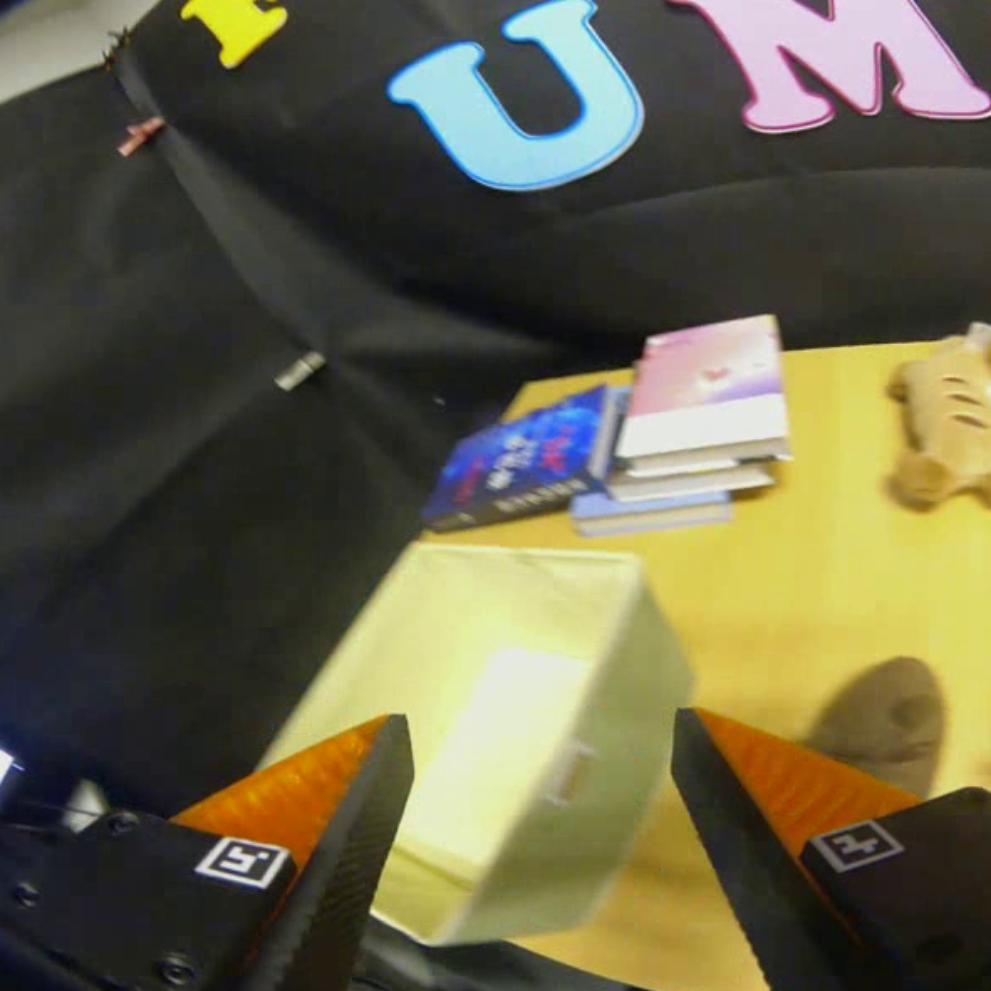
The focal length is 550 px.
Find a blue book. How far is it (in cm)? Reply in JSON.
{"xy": [604, 515], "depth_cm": 56.2}
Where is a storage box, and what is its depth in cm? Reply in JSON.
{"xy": [507, 644], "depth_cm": 48.4}
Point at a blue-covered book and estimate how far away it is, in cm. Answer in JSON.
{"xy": [530, 460], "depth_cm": 63.9}
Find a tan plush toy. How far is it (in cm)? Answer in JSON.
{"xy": [954, 389], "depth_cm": 41.3}
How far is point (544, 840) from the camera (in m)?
0.223
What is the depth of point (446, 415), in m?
1.123
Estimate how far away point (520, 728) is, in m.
0.426
